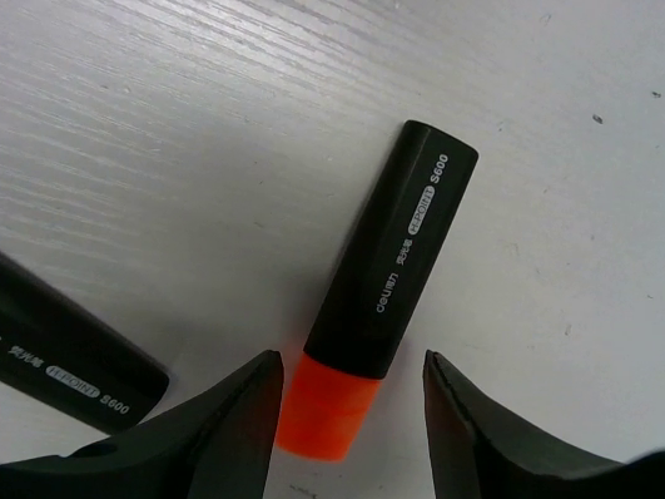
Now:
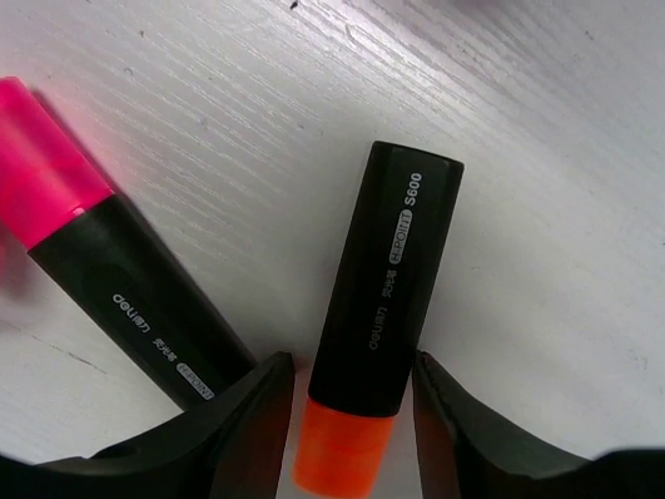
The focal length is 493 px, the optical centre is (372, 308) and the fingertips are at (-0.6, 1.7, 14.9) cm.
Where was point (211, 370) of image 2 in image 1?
[93, 368]
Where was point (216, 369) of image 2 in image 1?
[100, 366]
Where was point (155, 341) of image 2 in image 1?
[12, 350]
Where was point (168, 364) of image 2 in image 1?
[35, 370]
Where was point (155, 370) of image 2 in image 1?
[22, 379]
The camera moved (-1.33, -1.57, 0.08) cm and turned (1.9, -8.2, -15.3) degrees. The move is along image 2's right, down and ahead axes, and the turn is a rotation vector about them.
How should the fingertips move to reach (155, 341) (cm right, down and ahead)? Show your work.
In image 1: (12, 350)
Lens distortion: small
With the camera's turn undone = (12, 350) rotated by (-1.9, 8.2, 15.3) degrees = (109, 283)
Shift in y = 283 - 341 = -58 px
Pixels from centre = 283 - 308 = -25 px
Depth = (focal length · move down - pixels from centre · move ahead) / shift = (493 · (-1.57) - (-25) · 0.08) / (-58) = (-774.01 - (-2)) / (-58) = -772.01 / (-58) = 13.3 cm
Right of the camera = (x - centre x) · depth / focal length = (155 - 372) · 13.3 / 493 = -5.9 cm
Down from the camera = (y - centre y) · depth / focal length = (341 - 308) · 13.3 / 493 = 0.9 cm
From the fingertips = (right, down, depth) - fingertips = (-5.9, 0.9, 13.3) - (-0.6, 1.7, 14.9) = (-5.3, -0.8, -1.6) cm
If I closed now, would that point be between the fingertips? no
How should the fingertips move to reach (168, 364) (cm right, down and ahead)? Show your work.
In image 1: (35, 370)
Lens distortion: small
With the camera's turn undone = (35, 370) rotated by (-1.9, 8.2, 15.3) degrees = (123, 306)
Shift in y = 306 - 364 = -58 px
Pixels from centre = 306 - 308 = -2 px
Depth = (focal length · move down - pixels from centre · move ahead) / shift = (493 · (-1.57) - (-2) · 0.08) / (-58) = (-774.01 - (-0.16)) / (-58) = -773.85 / (-58) = 13.3 cm
Right of the camera = (x - centre x) · depth / focal length = (168 - 372) · 13.3 / 493 = -5.5 cm
Down from the camera = (y - centre y) · depth / focal length = (364 - 308) · 13.3 / 493 = 1.5 cm
From the fingertips = (right, down, depth) - fingertips = (-5.5, 1.5, 13.3) - (-0.6, 1.7, 14.9) = (-4.9, -0.2, -1.6) cm
If I closed now, would that point be between the fingertips? maybe
